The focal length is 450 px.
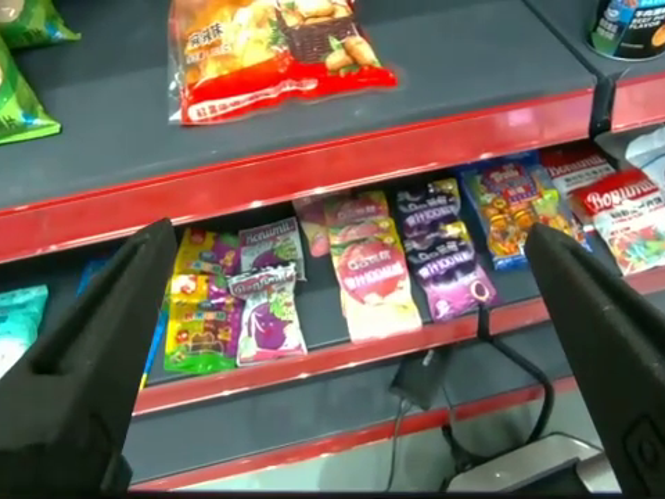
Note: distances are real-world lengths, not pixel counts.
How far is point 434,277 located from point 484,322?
10.2cm

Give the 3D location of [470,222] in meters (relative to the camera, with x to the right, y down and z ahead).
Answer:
(0.233, -0.045, 0.781)

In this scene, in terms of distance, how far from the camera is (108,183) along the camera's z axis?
13.28 inches

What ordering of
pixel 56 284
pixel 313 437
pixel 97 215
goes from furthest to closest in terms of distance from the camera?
1. pixel 313 437
2. pixel 56 284
3. pixel 97 215

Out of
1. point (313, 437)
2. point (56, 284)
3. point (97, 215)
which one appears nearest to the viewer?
point (97, 215)

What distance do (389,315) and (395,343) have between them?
4.3 cm

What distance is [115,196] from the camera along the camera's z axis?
33.8 centimetres

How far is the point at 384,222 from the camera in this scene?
76.7cm

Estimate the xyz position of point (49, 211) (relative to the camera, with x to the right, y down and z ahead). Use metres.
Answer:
(-0.213, -0.028, 0.335)

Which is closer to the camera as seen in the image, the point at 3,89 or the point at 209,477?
the point at 3,89

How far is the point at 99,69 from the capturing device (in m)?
0.425

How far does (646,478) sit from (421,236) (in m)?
0.696

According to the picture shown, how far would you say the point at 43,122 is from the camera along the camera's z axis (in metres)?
0.367

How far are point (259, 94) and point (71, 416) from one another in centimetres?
33.0

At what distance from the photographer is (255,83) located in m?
0.360

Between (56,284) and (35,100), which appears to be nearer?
(35,100)

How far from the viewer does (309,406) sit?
1.007 meters

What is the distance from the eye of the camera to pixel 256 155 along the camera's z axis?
0.345 metres

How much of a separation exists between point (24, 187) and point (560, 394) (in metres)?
1.136

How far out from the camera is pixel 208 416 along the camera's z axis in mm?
1002

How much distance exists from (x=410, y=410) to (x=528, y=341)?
332 millimetres

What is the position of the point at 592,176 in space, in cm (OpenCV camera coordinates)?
(45.3, -12.6, 80.9)

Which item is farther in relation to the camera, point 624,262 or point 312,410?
point 312,410
